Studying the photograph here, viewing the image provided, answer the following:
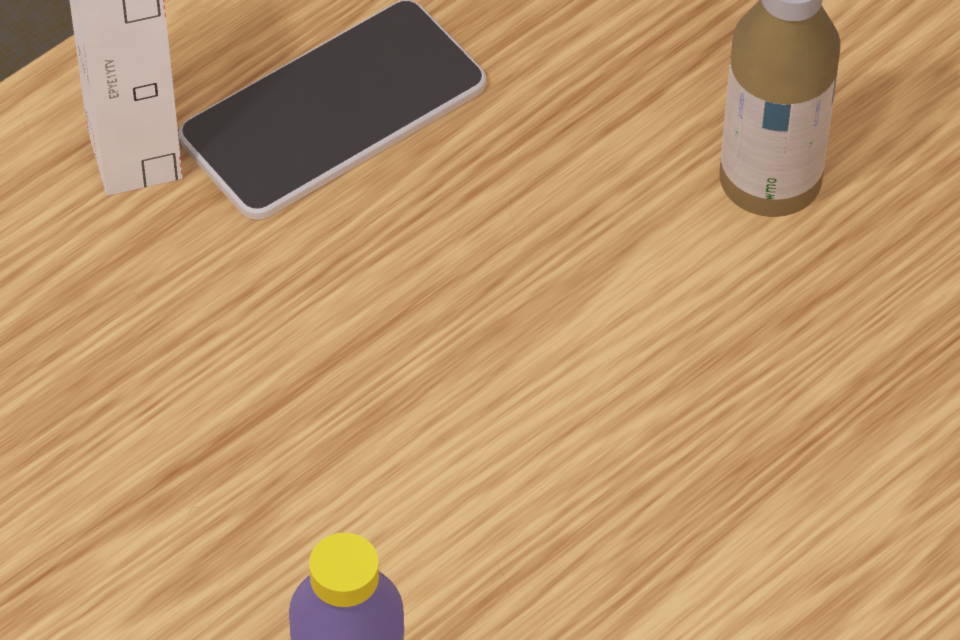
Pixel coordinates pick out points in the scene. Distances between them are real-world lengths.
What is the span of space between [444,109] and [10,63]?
1.128 metres

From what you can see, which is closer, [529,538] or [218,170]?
[529,538]

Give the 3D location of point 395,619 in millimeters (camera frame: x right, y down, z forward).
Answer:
(-37, 132, 1562)

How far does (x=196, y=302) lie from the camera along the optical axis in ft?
5.864

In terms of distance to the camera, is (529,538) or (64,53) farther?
(64,53)

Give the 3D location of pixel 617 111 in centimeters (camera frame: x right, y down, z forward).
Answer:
(7.2, -11.0, 186.1)

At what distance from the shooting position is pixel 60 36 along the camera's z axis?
2.932 meters

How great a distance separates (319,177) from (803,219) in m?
0.251

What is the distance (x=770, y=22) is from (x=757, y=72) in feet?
0.092

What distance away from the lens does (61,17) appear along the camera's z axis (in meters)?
2.944

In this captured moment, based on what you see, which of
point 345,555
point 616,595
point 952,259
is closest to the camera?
point 345,555

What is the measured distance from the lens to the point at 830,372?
1.764 metres

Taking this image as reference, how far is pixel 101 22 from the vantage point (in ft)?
5.634

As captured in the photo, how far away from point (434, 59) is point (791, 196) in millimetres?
208

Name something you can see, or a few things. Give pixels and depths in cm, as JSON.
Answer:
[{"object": "phone", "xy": [331, 109], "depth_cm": 185.0}]

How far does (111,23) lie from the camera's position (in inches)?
67.72

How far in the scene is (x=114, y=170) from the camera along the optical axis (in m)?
1.811

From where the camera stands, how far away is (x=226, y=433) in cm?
174.1
